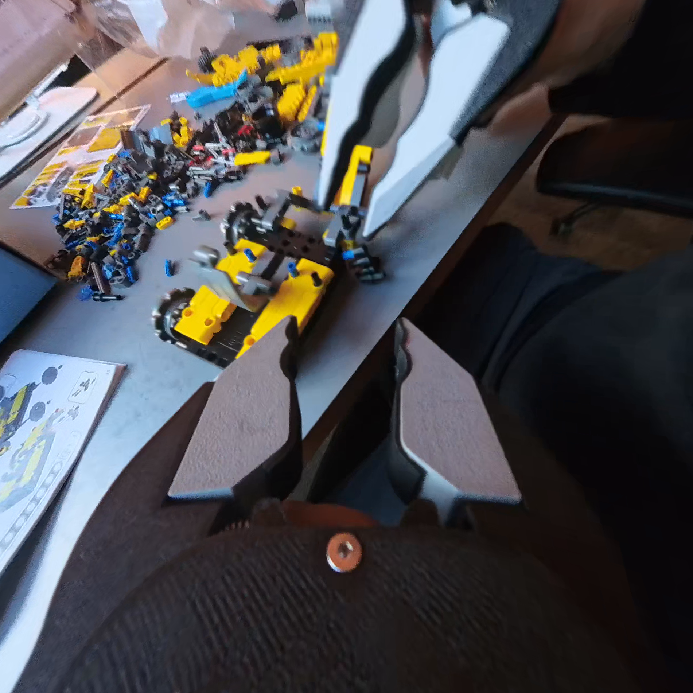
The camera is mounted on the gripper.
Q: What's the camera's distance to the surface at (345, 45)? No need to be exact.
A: approximately 6 inches
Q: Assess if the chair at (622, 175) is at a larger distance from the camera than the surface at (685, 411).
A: yes
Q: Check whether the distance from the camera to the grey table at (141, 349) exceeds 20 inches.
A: no
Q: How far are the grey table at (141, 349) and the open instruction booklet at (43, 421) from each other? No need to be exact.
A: approximately 3 inches
